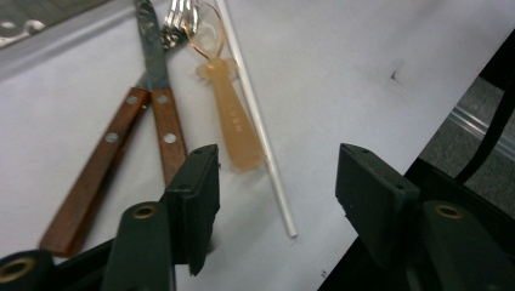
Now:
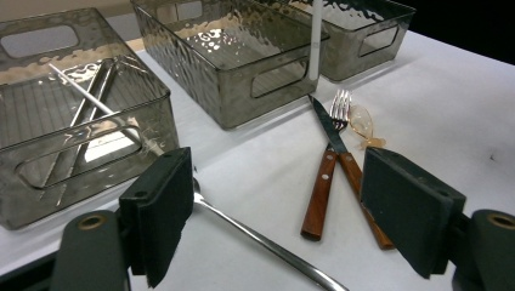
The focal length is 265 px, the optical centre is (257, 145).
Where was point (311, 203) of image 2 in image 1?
[70, 190]
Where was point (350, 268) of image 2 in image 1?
out of view
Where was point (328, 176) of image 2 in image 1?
[118, 135]
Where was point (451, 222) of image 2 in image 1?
on the gripper
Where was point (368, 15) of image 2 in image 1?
out of view
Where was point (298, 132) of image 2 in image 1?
[104, 57]
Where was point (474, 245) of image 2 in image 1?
on the gripper
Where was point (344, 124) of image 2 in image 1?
[184, 37]
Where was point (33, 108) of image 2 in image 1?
out of view
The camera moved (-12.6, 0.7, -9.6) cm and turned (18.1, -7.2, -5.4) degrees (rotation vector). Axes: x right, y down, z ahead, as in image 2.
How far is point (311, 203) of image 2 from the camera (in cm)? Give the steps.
In image 1: (70, 190)
Lens distortion: small
Without the rotation = (70, 190) rotated by (-18.1, 7.2, 5.4) degrees = (94, 259)
Parallax in x = 94 − 311 = -217 px
Pixels from centre = 94 − 257 = -163 px
Depth = (focal length × move right − pixels from centre × move ahead) ÷ parallax = (265 × (-12.6) − (-163) × (-9.6)) ÷ (-217) = (-3339 − 1564.8) ÷ (-217) = -4903.8 ÷ (-217) = 22.6 cm
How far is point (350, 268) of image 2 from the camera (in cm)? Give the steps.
In image 1: out of view, so can't triangulate
Depth by eye ≈ 19.5 cm
